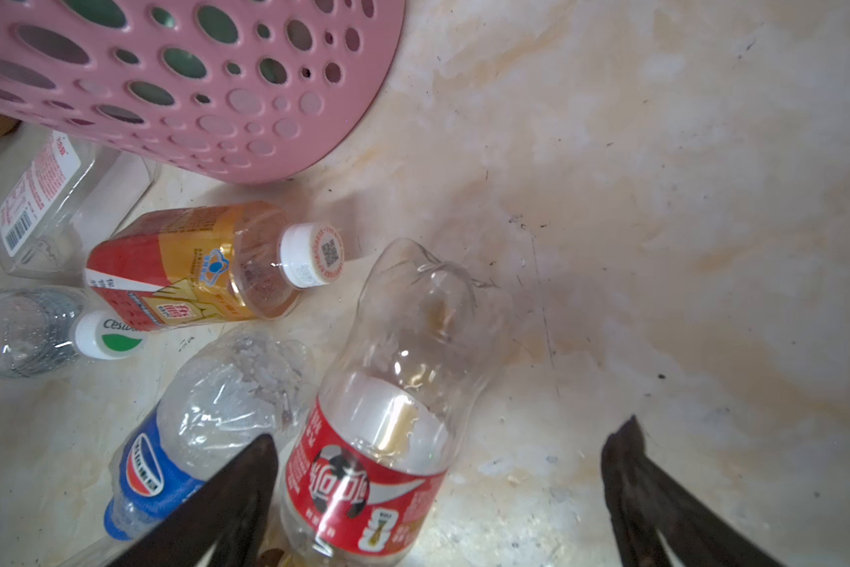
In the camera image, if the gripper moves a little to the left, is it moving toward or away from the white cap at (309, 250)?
toward
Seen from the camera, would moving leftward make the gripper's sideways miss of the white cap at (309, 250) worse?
no
